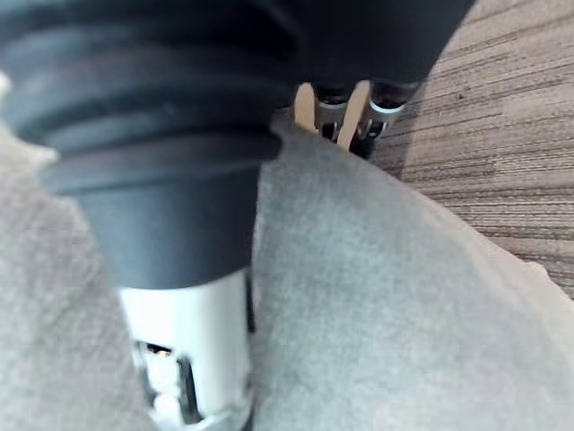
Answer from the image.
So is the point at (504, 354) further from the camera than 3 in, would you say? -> yes
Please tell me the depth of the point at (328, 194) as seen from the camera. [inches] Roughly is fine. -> about 4 in
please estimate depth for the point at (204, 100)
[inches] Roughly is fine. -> about 2 in
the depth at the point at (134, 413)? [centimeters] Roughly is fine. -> about 6 cm
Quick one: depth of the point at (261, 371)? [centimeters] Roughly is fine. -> about 8 cm
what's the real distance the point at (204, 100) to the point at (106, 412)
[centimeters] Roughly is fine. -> about 7 cm
